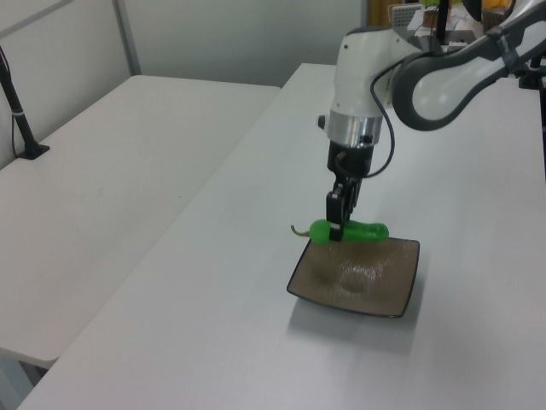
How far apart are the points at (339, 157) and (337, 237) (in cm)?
14.8
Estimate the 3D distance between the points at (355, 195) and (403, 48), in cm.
26.0
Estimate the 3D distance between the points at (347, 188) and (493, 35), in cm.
31.8
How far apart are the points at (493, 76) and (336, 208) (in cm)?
30.9
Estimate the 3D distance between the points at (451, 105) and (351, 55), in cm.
17.1
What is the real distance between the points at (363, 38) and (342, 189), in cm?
24.2
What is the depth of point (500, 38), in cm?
71.0
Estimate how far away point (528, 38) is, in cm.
71.2
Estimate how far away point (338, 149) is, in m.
0.859
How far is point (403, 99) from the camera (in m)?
0.736
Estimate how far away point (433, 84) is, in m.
0.714
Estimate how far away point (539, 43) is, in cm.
71.6
